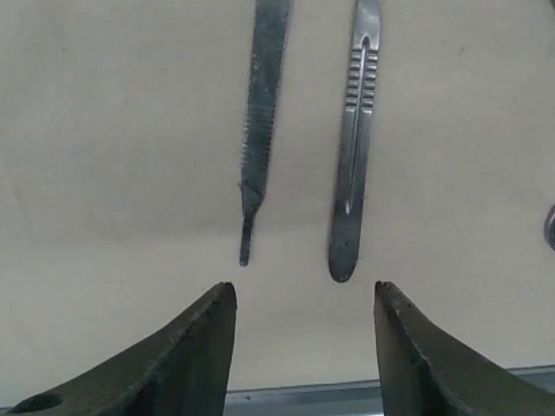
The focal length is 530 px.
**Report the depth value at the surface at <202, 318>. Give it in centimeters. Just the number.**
11.5

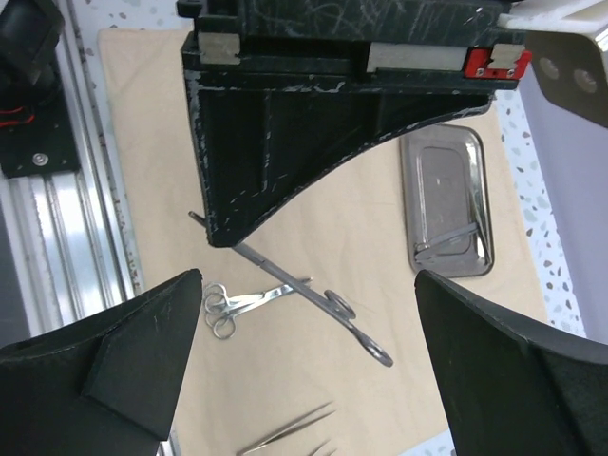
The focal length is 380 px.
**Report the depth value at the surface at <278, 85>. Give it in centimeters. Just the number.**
11.0

